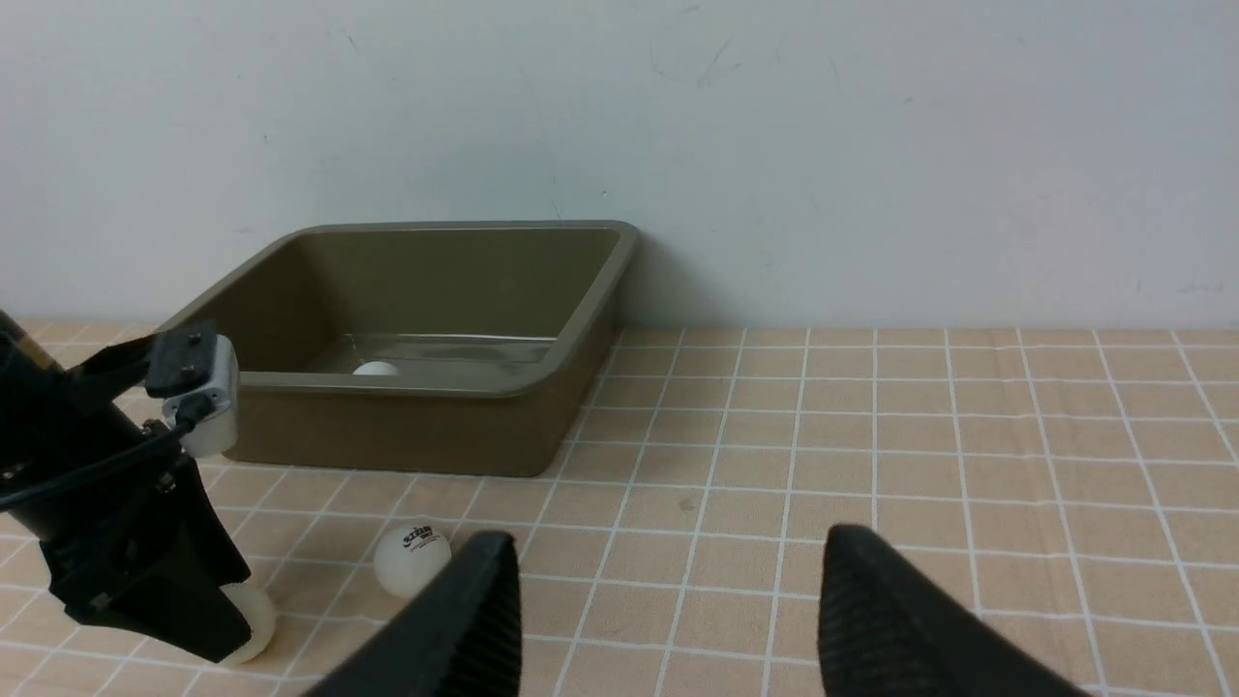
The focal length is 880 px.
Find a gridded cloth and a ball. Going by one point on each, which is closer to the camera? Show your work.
Gridded cloth: at (1026, 448), depth ≈ 51.9 cm
Ball: at (410, 553), depth ≈ 46.3 cm
Compare the depths: 46.3 < 51.9
Closer to the camera: ball
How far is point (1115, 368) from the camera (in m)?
0.575
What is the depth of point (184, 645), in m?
0.411
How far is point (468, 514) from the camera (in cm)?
53.7
